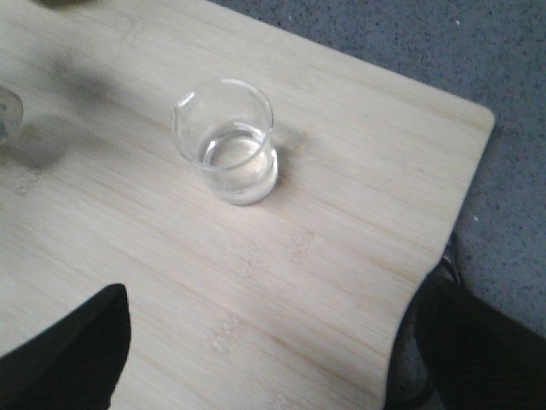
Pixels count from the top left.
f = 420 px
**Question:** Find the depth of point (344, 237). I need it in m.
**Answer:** 0.258 m.

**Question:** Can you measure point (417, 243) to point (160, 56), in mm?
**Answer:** 236 mm.

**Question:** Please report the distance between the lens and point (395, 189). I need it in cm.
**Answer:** 27.0 cm.

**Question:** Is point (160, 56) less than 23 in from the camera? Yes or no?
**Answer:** Yes.

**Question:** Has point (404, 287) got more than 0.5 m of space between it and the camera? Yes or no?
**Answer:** No.

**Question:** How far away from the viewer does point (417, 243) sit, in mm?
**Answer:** 253 mm.

